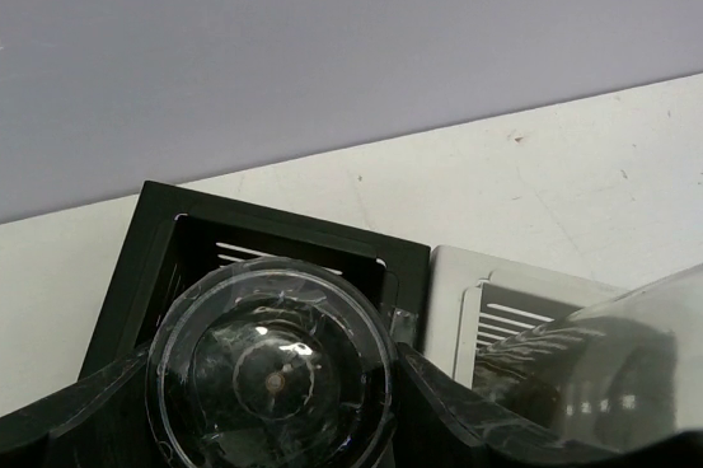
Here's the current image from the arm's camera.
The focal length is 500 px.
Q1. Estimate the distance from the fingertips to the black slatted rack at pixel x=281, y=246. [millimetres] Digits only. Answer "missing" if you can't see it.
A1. 47

